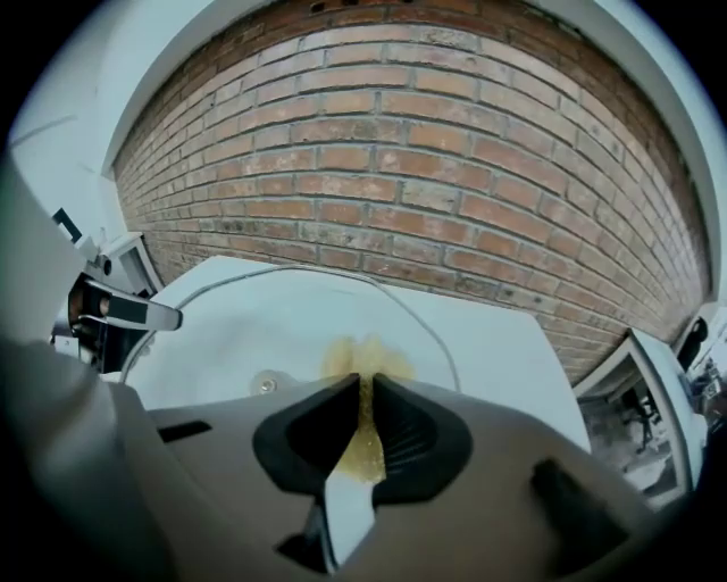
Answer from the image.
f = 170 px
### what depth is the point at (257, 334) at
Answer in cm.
22.0

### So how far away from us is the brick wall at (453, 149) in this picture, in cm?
25.0

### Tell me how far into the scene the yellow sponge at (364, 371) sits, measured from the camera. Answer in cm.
11.2

